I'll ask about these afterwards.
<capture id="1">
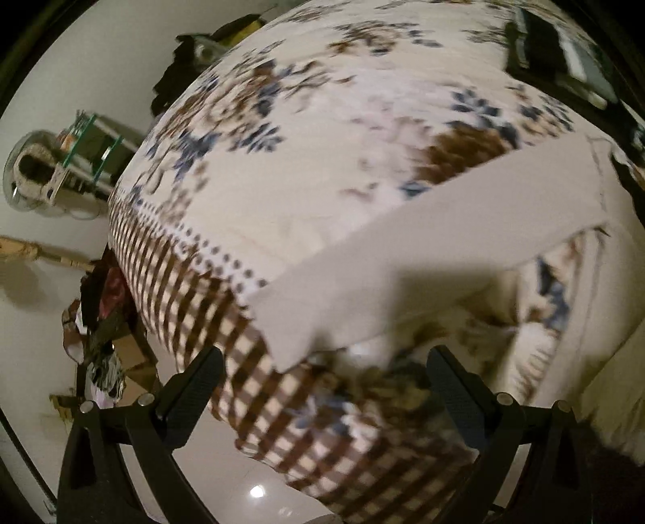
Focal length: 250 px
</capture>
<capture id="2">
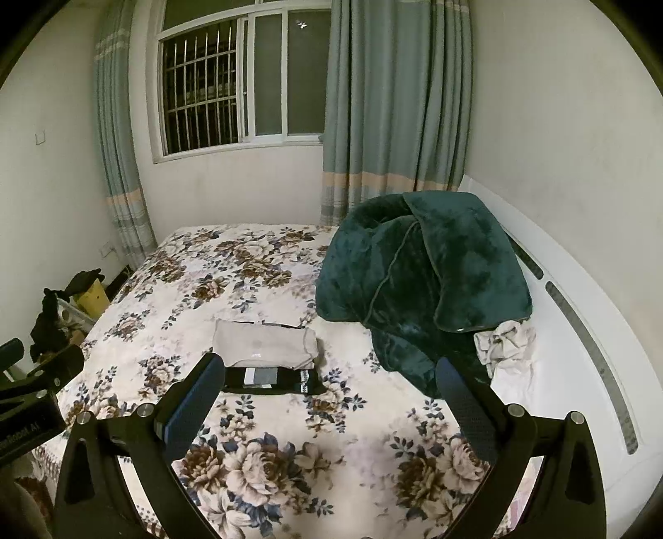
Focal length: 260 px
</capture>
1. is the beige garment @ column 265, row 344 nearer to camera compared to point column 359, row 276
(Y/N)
Y.
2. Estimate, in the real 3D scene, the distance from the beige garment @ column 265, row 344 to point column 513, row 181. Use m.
About 1.088 meters apart.
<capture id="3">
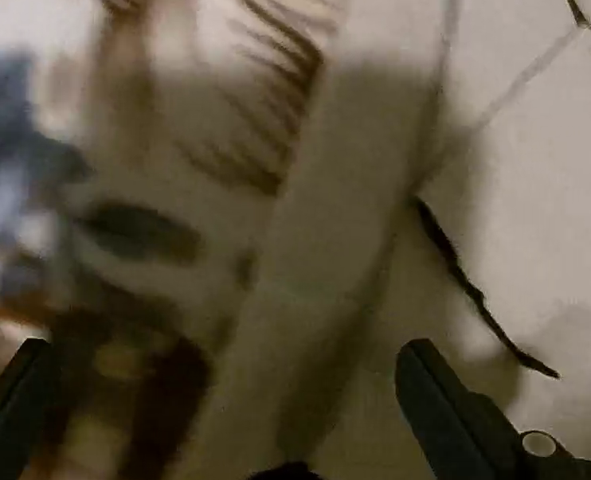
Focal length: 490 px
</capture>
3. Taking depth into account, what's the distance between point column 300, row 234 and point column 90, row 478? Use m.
Somewhere around 0.076 meters.
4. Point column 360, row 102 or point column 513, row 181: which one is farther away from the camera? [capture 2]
The farther one is point column 360, row 102.
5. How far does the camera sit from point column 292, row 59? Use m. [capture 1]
That's 0.321 meters.
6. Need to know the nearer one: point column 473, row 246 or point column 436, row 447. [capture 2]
It looks like point column 436, row 447 is nearer.
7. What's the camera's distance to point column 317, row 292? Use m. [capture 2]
Roughly 0.865 meters from the viewpoint.
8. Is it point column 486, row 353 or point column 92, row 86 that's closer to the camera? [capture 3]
Point column 92, row 86 is closest.
